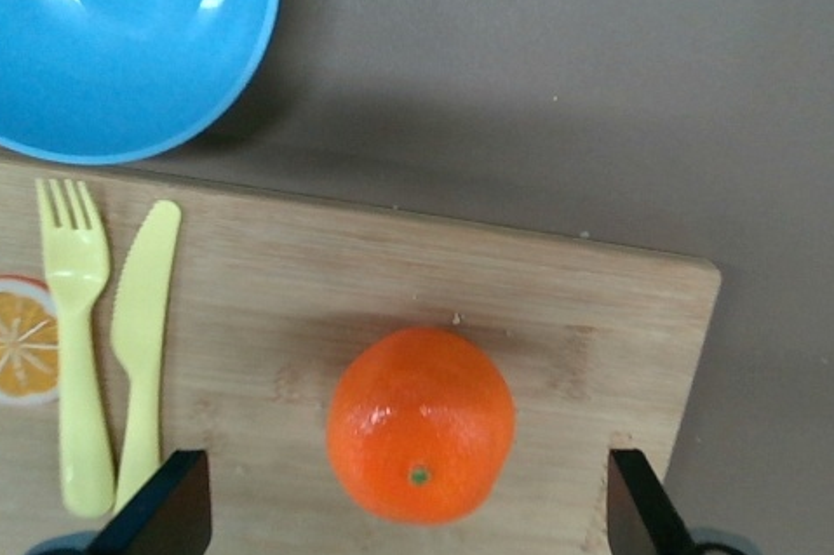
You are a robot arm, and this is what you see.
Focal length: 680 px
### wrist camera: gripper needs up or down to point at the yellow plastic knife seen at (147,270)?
up

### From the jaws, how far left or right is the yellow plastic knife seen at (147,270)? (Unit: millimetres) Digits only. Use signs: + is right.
-116

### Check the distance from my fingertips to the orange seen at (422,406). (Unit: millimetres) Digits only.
81

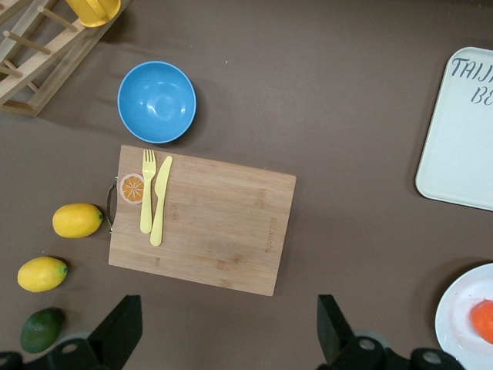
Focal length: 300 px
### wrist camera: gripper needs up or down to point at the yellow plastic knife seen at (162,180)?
up

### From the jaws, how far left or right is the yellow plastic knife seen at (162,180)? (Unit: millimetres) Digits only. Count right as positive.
-152

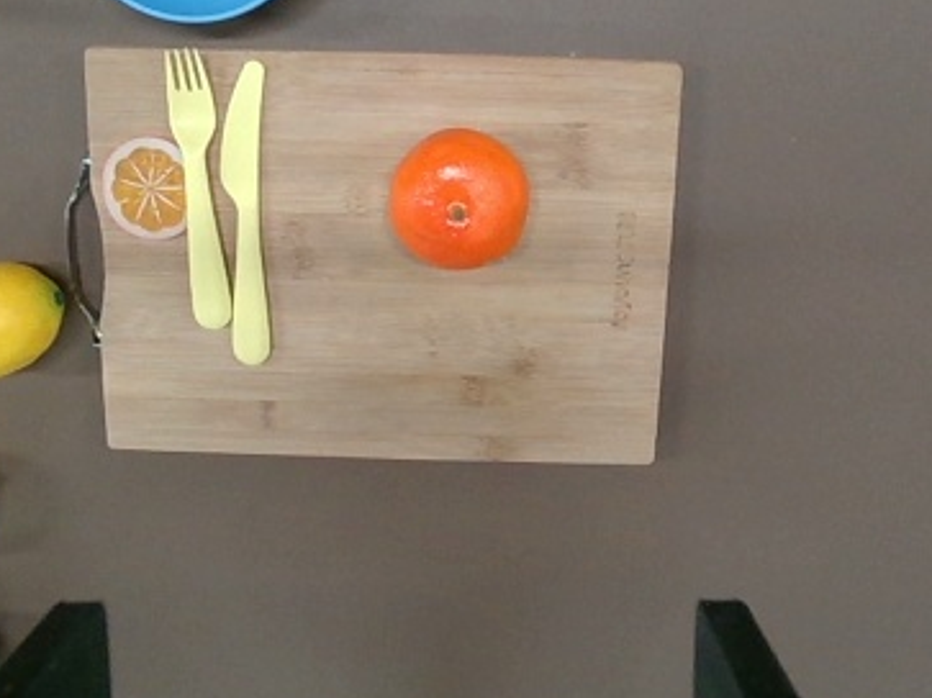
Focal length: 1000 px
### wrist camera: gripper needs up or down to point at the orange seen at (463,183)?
up

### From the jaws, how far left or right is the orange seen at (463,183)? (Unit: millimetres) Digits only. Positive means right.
7

